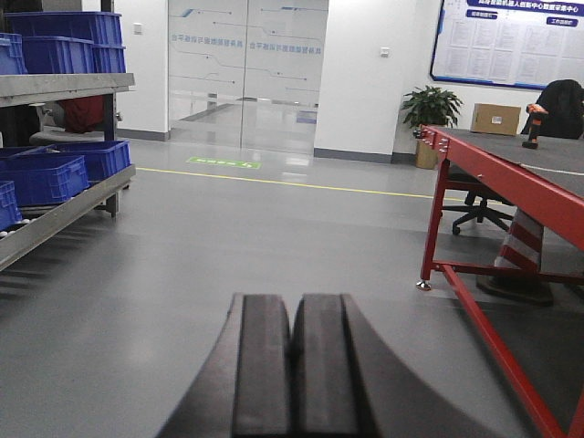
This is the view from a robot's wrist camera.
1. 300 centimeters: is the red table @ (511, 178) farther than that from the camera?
No.
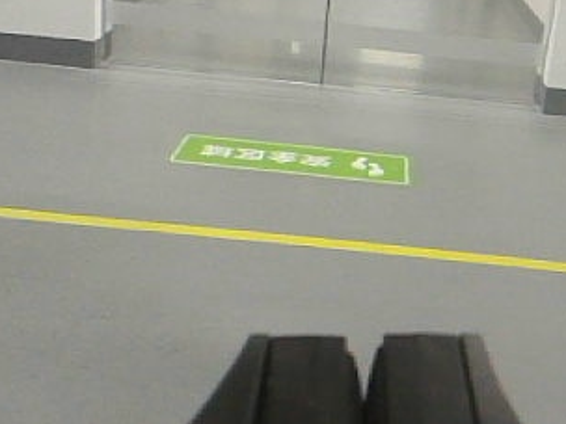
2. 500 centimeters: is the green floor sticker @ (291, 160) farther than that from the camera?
No.
